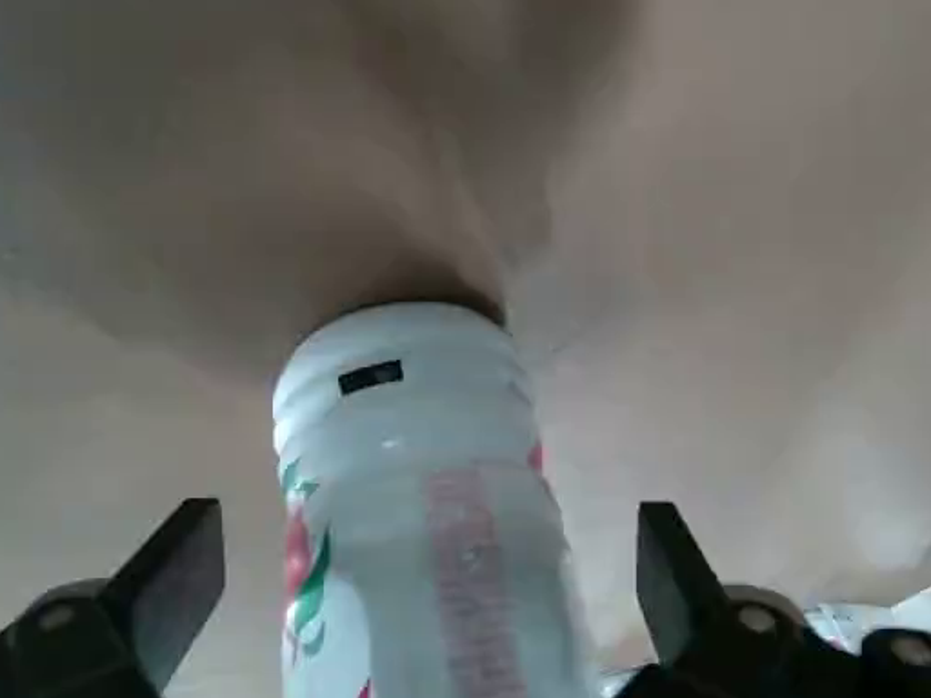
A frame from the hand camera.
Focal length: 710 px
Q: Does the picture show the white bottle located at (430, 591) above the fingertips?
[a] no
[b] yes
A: a
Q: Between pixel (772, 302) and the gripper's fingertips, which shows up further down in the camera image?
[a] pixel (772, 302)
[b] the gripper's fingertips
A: b
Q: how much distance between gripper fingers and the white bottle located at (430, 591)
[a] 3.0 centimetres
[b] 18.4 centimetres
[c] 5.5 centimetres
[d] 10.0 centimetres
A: a
